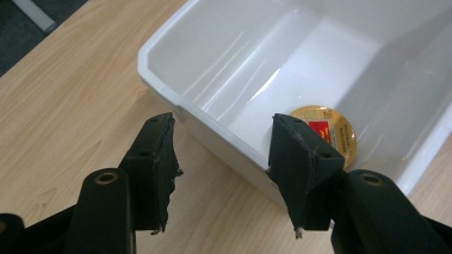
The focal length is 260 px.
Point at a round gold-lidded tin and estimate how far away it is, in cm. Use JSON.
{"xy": [324, 119], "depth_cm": 24.6}
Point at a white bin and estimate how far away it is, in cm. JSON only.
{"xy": [268, 48], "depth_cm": 31.7}
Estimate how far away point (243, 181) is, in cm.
26.5
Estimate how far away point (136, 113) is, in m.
0.312
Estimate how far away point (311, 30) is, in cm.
31.8
